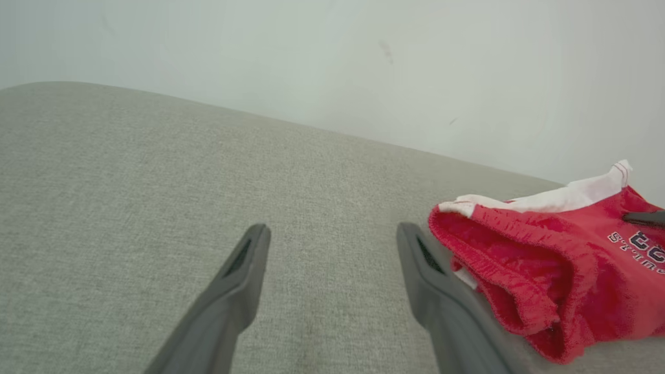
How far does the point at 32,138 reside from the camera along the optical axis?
236 millimetres

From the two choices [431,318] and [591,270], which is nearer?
[431,318]

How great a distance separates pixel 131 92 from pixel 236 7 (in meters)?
0.200

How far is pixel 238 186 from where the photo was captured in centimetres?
24.1

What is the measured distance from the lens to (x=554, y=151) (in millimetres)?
618

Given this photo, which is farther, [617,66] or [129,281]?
[617,66]

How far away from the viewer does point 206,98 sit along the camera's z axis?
0.513 meters

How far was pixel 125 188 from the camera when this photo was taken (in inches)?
8.31

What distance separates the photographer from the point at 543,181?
0.417 meters

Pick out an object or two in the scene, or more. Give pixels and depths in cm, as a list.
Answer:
- pale wall (325, 39): 47.4 cm
- shorts (558, 272): 16.8 cm

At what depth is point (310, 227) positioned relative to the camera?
221 mm

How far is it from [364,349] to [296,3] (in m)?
0.451

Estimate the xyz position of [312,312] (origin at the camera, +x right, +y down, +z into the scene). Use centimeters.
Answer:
(-1.1, 6.7, 17.1)

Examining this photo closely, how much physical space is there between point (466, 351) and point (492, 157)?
62.4 cm

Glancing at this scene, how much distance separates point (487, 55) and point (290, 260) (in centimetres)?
48.5

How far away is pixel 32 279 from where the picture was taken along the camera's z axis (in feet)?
0.480

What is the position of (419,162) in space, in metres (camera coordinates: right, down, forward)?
(0.093, -0.027, 0.347)
